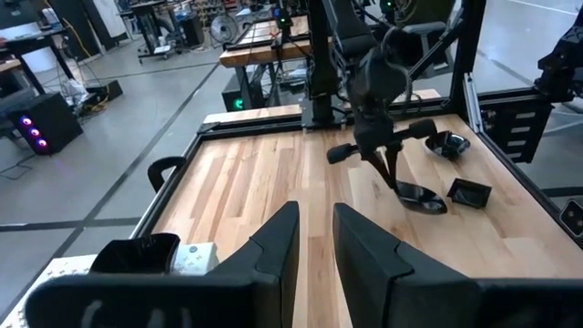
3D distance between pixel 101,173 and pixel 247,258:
2.96 m.
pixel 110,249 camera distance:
0.33 m.
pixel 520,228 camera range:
0.47 m.
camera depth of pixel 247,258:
0.06 m.
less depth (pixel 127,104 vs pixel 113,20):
Pixel 127,104.
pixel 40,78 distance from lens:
3.66 m.
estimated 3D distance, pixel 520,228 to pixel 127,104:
4.36 m.
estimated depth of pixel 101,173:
2.52 m.
